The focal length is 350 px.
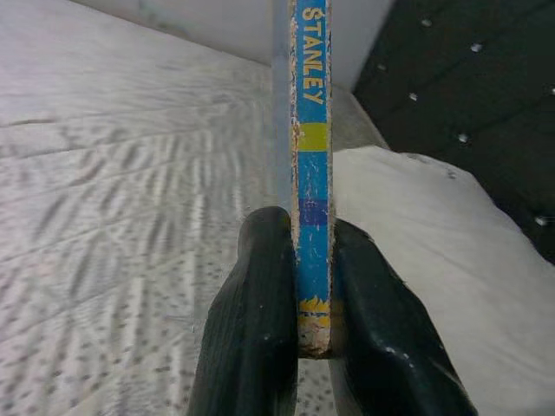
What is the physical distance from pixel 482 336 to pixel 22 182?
642 millimetres

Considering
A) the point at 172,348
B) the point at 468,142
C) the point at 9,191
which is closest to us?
the point at 172,348

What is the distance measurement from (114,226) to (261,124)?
515mm

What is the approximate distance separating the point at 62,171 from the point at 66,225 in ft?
0.40

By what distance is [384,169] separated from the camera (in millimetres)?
691

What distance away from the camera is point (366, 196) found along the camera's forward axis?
0.65m

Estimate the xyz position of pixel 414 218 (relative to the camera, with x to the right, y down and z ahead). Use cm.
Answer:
(21.5, 1.7, 56.5)

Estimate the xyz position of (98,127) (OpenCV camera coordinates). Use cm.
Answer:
(-34.4, -15.2, 66.2)

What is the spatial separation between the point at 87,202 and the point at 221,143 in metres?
0.33

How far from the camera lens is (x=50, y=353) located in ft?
1.15

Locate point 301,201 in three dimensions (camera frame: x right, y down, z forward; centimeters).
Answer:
(0.5, -0.2, 7.8)

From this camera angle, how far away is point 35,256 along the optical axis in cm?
42.2

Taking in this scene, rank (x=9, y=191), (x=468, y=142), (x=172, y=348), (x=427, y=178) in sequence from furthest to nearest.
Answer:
(x=468, y=142), (x=427, y=178), (x=9, y=191), (x=172, y=348)

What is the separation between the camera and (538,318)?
1.424 feet

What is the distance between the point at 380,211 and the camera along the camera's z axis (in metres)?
0.61

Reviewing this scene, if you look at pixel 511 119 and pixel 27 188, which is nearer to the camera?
pixel 27 188

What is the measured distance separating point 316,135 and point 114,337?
387 mm

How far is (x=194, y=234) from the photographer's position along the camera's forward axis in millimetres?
539

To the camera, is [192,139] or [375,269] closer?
[375,269]

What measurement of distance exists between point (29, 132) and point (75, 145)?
73mm

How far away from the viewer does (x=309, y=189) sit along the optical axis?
0.257 feet

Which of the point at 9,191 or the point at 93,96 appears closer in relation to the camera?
the point at 9,191

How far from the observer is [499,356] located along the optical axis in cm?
40.0
